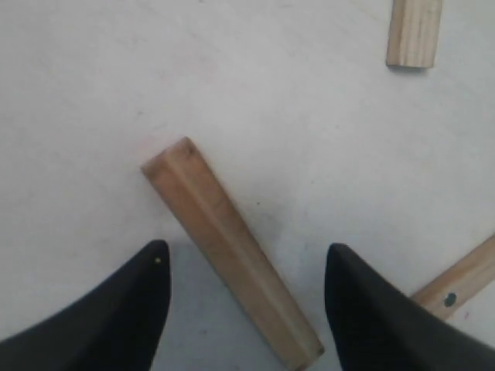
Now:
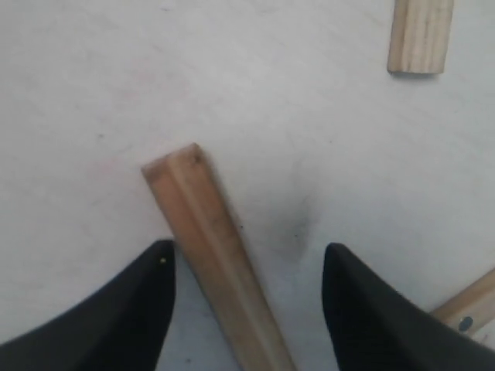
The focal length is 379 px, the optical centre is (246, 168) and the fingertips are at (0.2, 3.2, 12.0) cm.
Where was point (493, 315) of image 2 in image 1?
[474, 292]
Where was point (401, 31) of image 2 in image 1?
[398, 29]
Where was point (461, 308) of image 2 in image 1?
[445, 286]
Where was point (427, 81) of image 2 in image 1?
[419, 75]
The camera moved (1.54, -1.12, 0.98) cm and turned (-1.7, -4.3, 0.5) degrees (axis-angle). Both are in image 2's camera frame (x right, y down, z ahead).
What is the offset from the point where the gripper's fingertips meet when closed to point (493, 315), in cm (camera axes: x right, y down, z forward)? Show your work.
Match in image 1: (474, 292)
Lens distortion: small
Without the rotation = (474, 292) rotated by (1.7, 4.3, -0.5) degrees = (513, 283)
Shift in y = 283 − 315 = -32 px
Pixels from centre = 283 − 168 = 115 px
Depth = (focal length × move down − pixels from centre × move ahead) / shift = (379 × (-1.12) − 115 × 0.98) / (-32) = (-424.48 − 112.7) / (-32) = -537.18 / (-32) = 16.8 cm
Right of the camera = (x − centre x) × depth / focal length = (493 − 246) × 16.8 / 379 = 10.9 cm
Down from the camera = (y − centre y) × depth / focal length = (315 − 168) × 16.8 / 379 = 6.5 cm
From the fingertips = (right, down, depth) − fingertips = (10.9, 6.5, 16.8) − (0.2, 3.2, 12.0) = (10.7, 3.3, 4.8) cm
Between the fingers? no
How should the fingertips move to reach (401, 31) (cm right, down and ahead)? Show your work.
Match in image 1: (398, 29)
Lens distortion: small
Without the rotation = (398, 29) rotated by (1.7, 4.3, -0.5) degrees = (433, 10)
Shift in x = 433 − 401 = 32 px
Pixels from centre = 433 − 246 = 187 px
Depth = (focal length × move right − pixels from centre × move ahead) / shift = (379 × 1.54 − 187 × 0.98) / 32 = (583.66 − 183.26) / 32 = 400.4 / 32 = 12.5 cm
Right of the camera = (x − centre x) × depth / focal length = (401 − 246) × 12.5 / 379 = 5.1 cm
Down from the camera = (y − centre y) × depth / focal length = (31 − 168) × 12.5 / 379 = -4.5 cm
From the fingertips = (right, down, depth) − fingertips = (5.1, -4.5, 12.5) − (0.2, 3.2, 12.0) = (4.9, -7.7, 0.5) cm
Between the fingers? no
